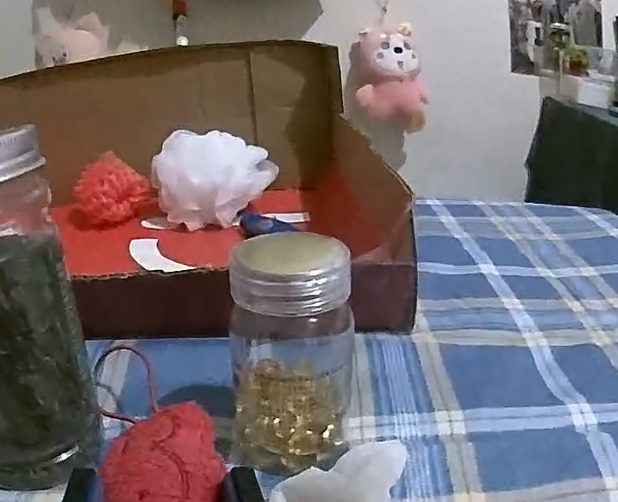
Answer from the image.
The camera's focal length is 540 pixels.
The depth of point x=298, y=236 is 19.2 centimetres.
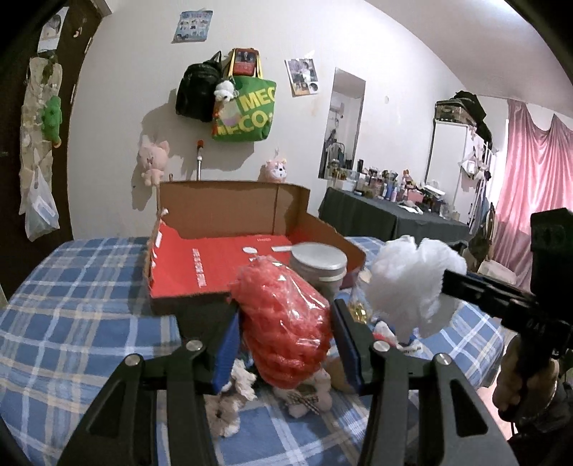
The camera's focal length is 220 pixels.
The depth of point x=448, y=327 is 30.0 centimetres.
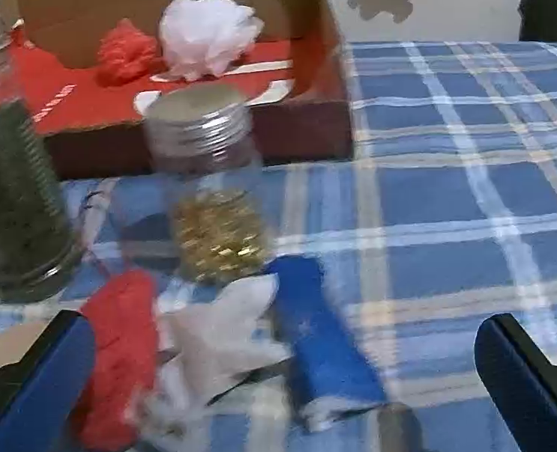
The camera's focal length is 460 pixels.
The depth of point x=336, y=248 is 21.3 centimetres.
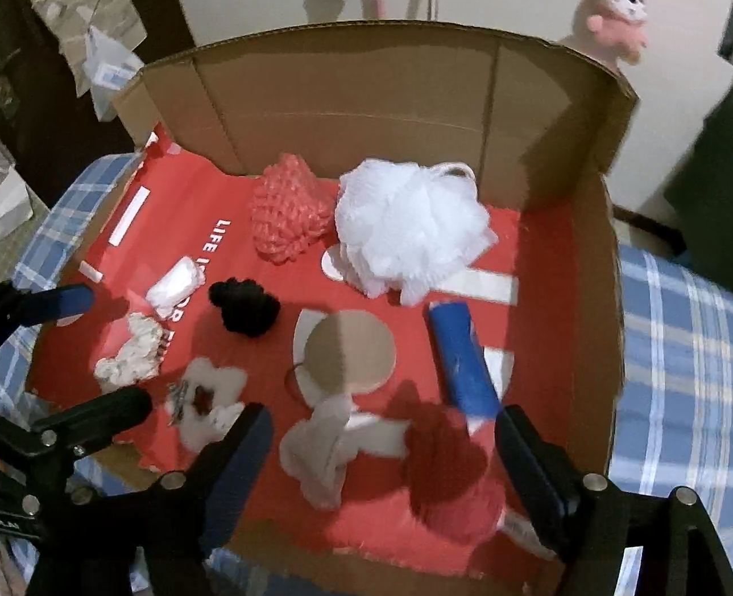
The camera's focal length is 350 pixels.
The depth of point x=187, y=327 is 23.8 centimetres.
